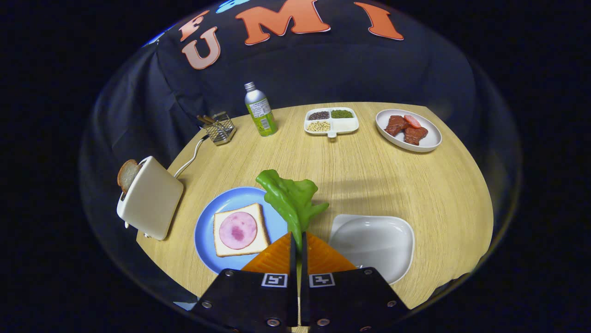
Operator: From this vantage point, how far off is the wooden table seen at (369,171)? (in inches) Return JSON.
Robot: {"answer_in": 11.6}
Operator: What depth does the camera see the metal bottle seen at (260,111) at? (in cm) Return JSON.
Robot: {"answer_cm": 39.5}
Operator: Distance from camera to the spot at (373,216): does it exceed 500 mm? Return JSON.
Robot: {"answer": false}
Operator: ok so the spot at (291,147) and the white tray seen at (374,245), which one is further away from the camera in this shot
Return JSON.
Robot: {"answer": "spot at (291,147)"}
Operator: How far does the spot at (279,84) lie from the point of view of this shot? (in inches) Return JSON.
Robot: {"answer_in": 23.0}
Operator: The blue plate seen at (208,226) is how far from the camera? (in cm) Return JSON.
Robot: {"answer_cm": 25.8}
